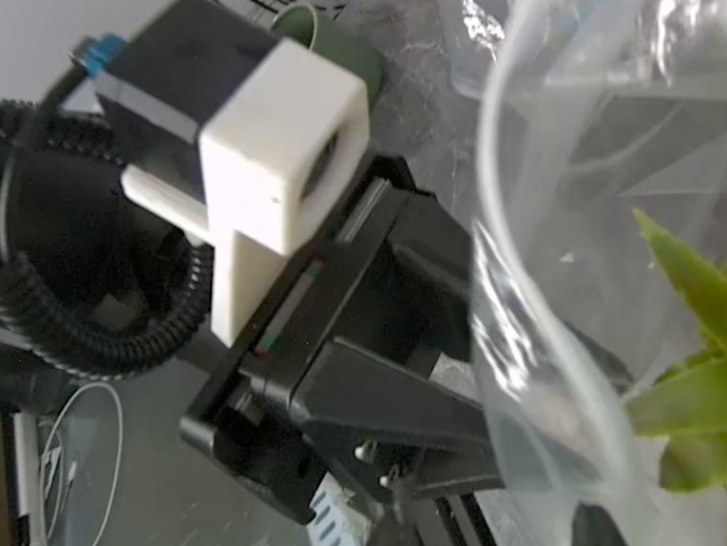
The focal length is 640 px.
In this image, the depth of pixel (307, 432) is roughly 7.2 inches.
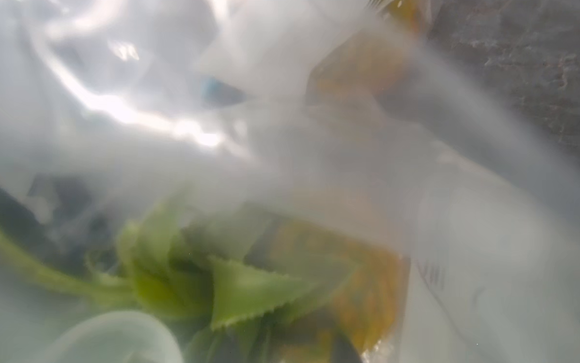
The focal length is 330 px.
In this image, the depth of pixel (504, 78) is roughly 9.1 inches.
